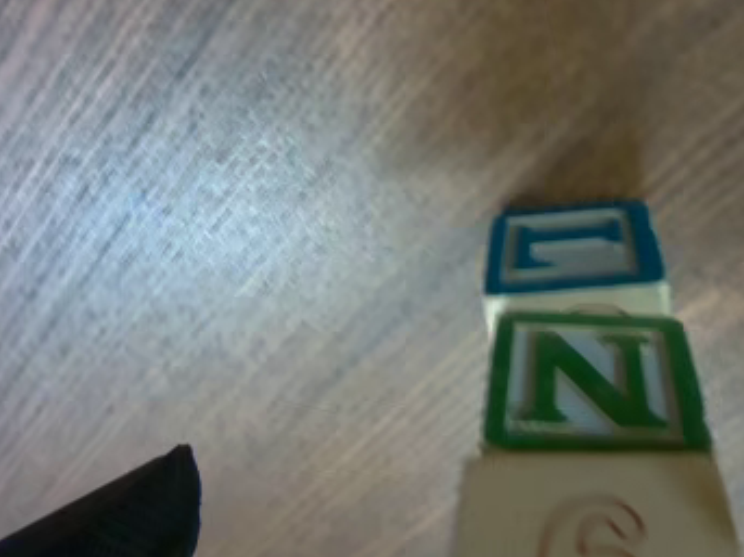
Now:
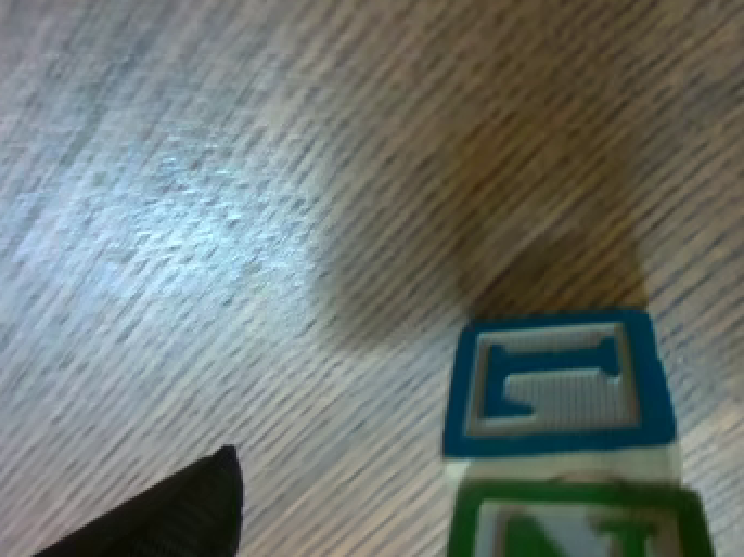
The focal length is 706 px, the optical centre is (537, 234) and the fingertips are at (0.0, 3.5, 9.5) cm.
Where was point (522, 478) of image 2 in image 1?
[545, 310]
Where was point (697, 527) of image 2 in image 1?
[679, 341]
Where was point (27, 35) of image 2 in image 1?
out of view
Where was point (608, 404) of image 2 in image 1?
[613, 259]
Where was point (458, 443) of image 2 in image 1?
[496, 285]
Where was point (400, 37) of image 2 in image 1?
out of view
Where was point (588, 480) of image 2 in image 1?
[597, 311]
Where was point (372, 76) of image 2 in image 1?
[427, 5]
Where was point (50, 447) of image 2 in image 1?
[149, 324]
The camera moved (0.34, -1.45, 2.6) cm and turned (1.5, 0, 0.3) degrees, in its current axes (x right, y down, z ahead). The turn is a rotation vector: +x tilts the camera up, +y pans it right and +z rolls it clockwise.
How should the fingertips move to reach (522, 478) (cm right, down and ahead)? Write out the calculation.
In image 1: (545, 310)
Lens distortion: small
With the camera's turn undone = (545, 310) rotated by (-1.5, 0, -0.3) degrees = (545, 329)
Parallax in y = 329 - 478 = -149 px
Pixels from centre = 329 - 234 = 95 px
Depth = (focal length · move down - pixels from centre · move ahead) / parallax = (706 · (-1.45) - 95 · 2.6) / (-149) = (-1023.7 - 247) / (-149) = -1270.7 / (-149) = 8.5 cm
Right of the camera = (x - centre x) · depth / focal length = (522 - 537) · 8.5 / 706 = -0.2 cm
Down from the camera = (y - centre y) · depth / focal length = (478 - 234) · 8.5 / 706 = 2.9 cm
From the fingertips = (right, down, depth) - fingertips = (-0.2, 2.9, 8.5) - (0.0, 3.5, 9.5) = (-0.2, -0.6, -1.0) cm
Would closing now pinch that exact spot? yes
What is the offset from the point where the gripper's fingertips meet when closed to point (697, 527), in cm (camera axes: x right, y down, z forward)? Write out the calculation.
In image 1: (679, 341)
Lens distortion: small
With the camera's turn undone = (679, 341) rotated by (-1.5, 0, -0.3) degrees = (680, 359)
Parallax in y = 359 - 527 = -168 px
Pixels from centre = 359 - 234 = 125 px
Depth = (focal length · move down - pixels from centre · move ahead) / parallax = (706 · (-1.45) - 125 · 2.6) / (-168) = (-1023.7 - 325) / (-168) = -1348.7 / (-168) = 8.0 cm
Right of the camera = (x - centre x) · depth / focal length = (697 - 537) · 8.0 / 706 = 1.8 cm
Down from the camera = (y - centre y) · depth / focal length = (527 - 234) · 8.0 / 706 = 3.3 cm
From the fingertips = (right, down, depth) - fingertips = (1.8, 3.3, 8.0) - (0.0, 3.5, 9.5) = (1.8, -0.2, -1.5) cm
Would closing now pinch that exact spot? yes
